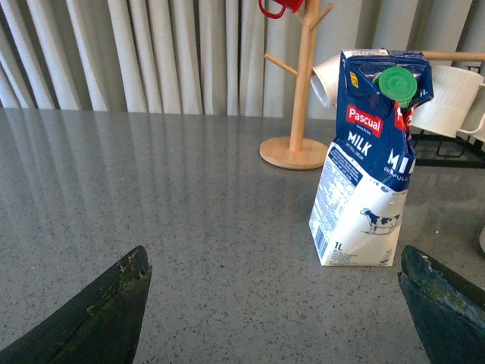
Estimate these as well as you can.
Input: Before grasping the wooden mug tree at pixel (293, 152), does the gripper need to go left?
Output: no
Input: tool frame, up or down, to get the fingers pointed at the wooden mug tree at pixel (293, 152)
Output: You'd move down.
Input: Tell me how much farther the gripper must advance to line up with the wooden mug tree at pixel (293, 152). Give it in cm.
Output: Looks like 40.2 cm.
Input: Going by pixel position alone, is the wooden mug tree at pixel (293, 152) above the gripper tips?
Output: Yes.
